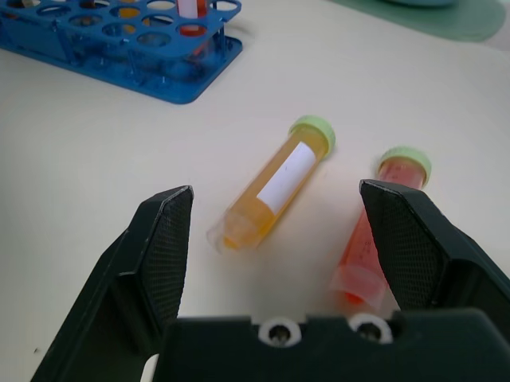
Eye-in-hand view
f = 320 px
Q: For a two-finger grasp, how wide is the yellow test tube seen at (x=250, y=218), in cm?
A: 2.4 centimeters
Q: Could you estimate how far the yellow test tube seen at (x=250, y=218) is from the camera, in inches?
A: 6.7 inches
